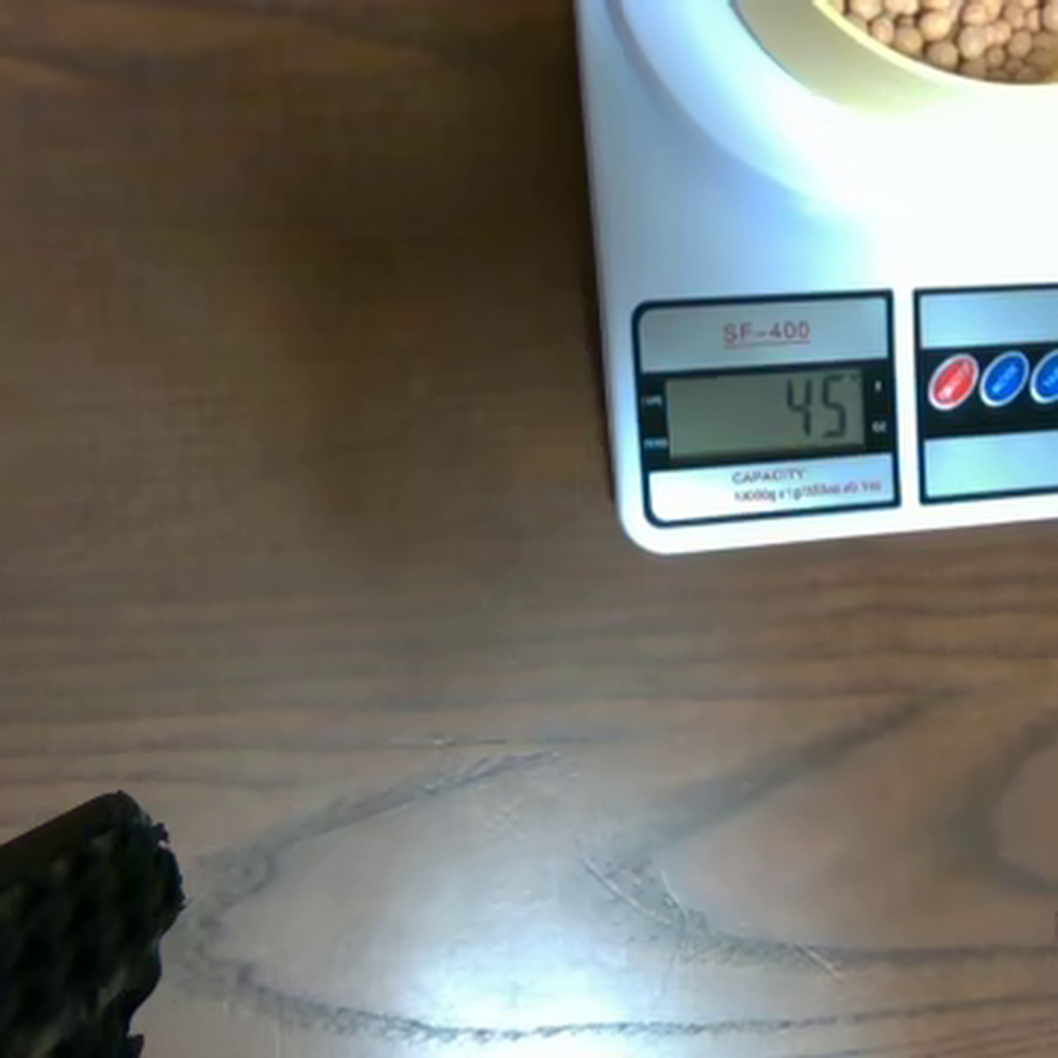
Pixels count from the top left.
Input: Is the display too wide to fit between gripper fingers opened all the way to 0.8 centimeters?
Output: yes
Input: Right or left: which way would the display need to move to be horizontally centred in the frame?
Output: left
